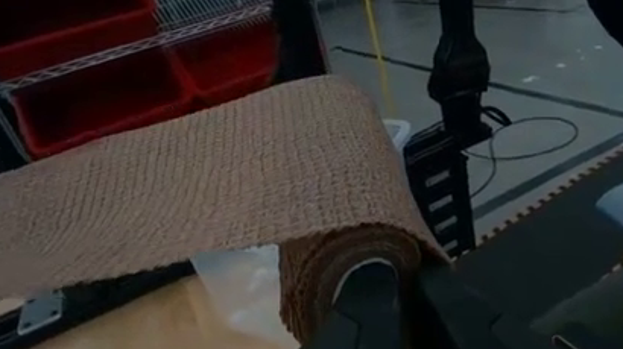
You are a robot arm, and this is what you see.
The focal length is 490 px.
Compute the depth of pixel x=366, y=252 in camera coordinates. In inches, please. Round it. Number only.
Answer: 4
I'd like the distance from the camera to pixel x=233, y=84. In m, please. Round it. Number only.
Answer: 2.03
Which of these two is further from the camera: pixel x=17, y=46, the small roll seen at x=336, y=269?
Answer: pixel x=17, y=46
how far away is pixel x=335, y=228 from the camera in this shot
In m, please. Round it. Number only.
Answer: 0.10
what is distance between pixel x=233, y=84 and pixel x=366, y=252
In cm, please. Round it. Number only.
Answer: 200
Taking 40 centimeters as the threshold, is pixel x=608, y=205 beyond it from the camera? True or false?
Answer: true
